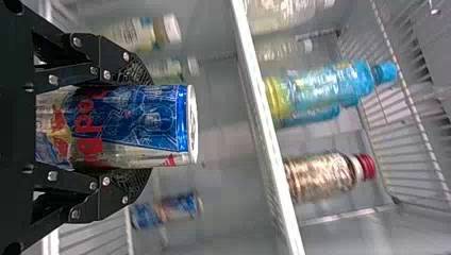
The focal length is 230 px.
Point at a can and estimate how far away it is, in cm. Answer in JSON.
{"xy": [124, 126], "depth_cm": 13.4}
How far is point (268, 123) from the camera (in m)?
0.27
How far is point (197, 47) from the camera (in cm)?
57.4
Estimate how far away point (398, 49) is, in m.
0.61
